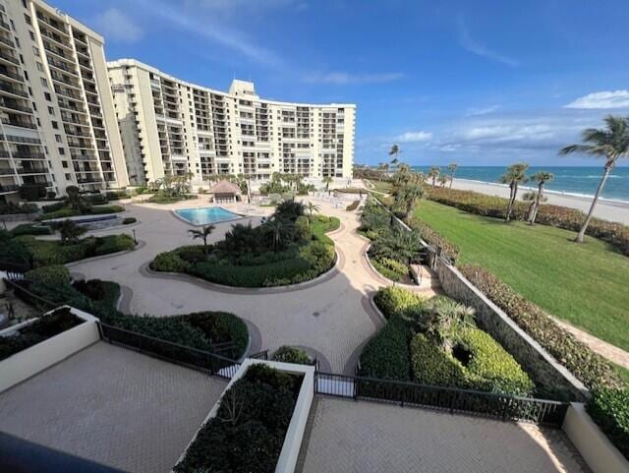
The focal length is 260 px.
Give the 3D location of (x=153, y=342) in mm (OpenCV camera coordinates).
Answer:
(-5679, 3751, 9352)

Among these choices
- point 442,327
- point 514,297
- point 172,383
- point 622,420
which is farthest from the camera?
point 514,297

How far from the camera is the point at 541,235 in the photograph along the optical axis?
2833 centimetres

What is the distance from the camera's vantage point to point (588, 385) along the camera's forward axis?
8414 millimetres

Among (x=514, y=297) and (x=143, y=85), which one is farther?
(x=143, y=85)

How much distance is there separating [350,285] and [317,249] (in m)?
5.17

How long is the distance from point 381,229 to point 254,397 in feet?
73.7

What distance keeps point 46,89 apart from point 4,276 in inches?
1890

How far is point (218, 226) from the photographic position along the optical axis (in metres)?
32.3

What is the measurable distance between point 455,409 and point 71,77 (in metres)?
70.6

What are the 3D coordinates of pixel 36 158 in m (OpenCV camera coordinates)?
(-44.10, -12.33, 42.03)

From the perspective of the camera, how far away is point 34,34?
41469 mm

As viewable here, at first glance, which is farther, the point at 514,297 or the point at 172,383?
the point at 514,297

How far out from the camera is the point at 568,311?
562 inches

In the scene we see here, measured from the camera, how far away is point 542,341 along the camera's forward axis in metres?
10.4

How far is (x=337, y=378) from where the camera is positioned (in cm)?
902

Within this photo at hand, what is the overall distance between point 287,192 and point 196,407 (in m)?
48.2

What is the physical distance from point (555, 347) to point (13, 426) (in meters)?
17.1

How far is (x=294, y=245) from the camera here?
2245 centimetres

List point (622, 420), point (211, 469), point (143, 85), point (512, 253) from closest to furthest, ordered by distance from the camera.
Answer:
point (211, 469), point (622, 420), point (512, 253), point (143, 85)

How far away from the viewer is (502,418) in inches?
297

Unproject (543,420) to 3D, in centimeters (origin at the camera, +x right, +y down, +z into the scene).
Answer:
(646, 518, 745)

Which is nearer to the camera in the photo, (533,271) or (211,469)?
(211,469)
